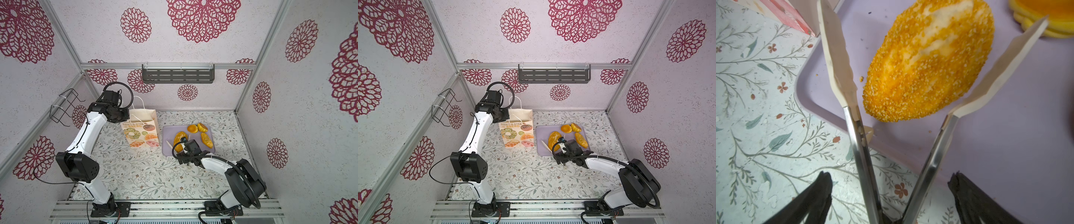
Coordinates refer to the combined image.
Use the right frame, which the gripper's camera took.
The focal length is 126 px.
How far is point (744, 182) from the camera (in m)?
0.147
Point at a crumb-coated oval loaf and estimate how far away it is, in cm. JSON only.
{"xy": [929, 63], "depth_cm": 9.5}
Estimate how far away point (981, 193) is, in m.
0.072
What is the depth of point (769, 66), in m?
0.175
